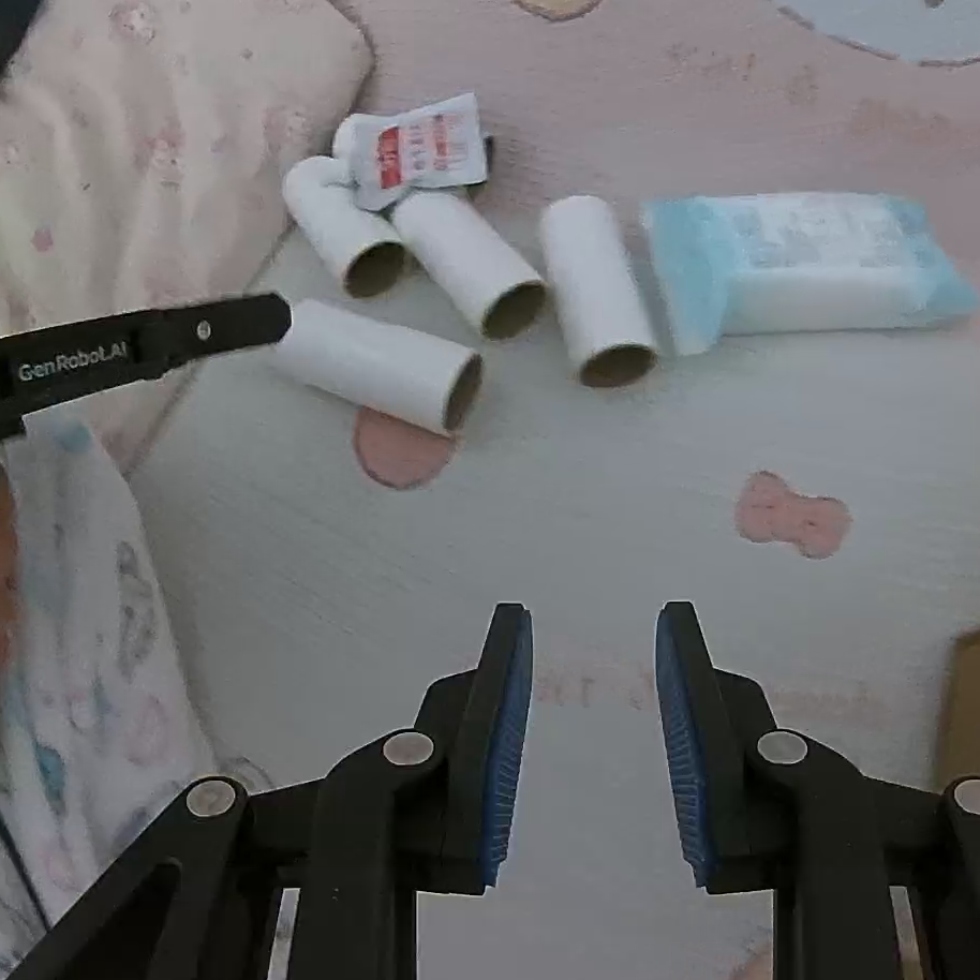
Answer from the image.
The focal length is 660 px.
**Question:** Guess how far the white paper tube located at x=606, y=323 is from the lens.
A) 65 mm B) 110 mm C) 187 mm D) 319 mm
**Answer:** D

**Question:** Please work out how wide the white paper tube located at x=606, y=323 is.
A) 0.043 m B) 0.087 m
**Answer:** A

